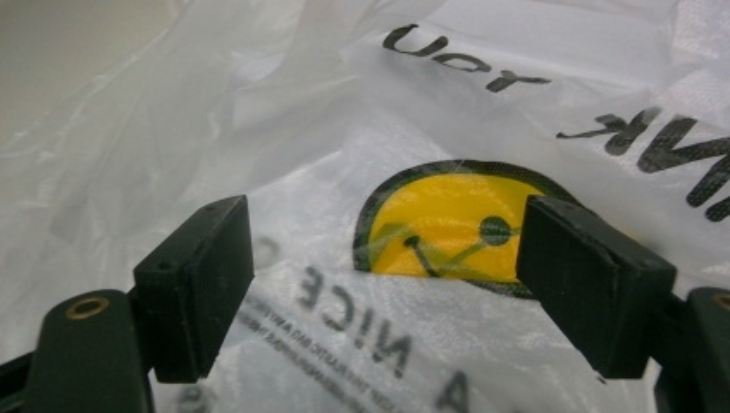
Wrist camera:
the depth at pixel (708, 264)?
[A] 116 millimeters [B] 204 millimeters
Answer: [A]
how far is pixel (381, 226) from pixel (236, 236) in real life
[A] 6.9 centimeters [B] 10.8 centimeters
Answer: [A]
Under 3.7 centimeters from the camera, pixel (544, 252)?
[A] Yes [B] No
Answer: [B]
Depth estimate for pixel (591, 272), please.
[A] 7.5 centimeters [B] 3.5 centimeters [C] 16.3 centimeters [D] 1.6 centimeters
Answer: [A]
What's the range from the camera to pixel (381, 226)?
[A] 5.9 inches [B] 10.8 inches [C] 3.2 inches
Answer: [A]
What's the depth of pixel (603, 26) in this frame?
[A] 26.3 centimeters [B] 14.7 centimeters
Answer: [B]
